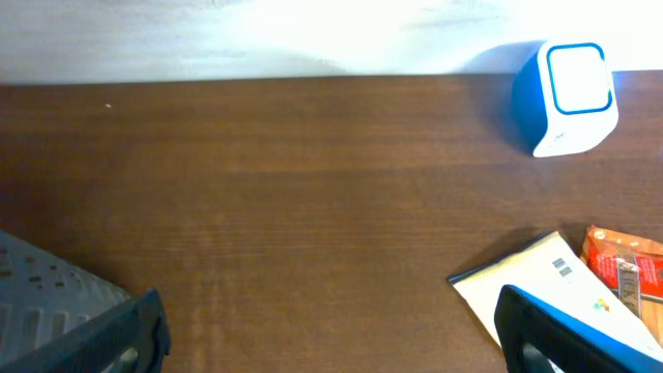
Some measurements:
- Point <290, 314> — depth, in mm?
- Point <290, 314> sits about 360 mm away.
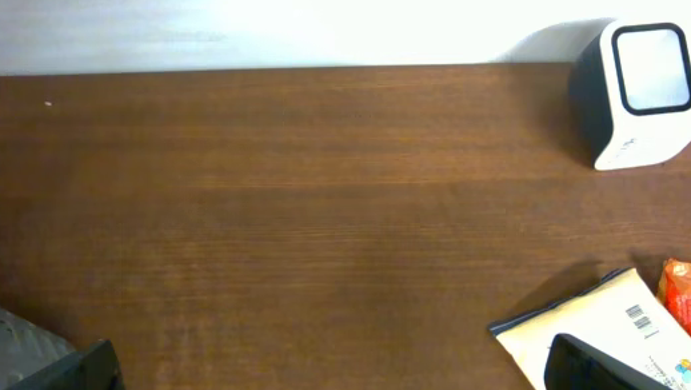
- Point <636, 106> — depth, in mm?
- Point <636, 106> sits about 398 mm away.
